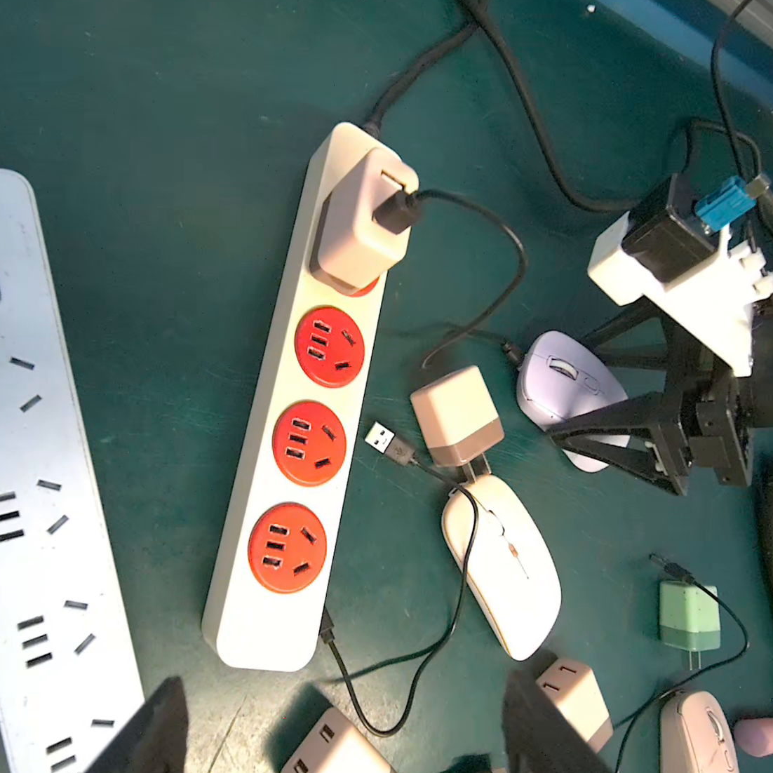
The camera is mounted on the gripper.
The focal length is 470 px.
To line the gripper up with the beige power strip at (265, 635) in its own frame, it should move 33 millimetres left and 80 millimetres down.
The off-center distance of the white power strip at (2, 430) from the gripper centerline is 118 millimetres left.
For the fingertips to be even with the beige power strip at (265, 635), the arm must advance 77 millimetres.
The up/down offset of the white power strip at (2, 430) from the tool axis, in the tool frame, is 10 millimetres up.
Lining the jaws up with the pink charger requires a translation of 7 millimetres right and 65 millimetres up.
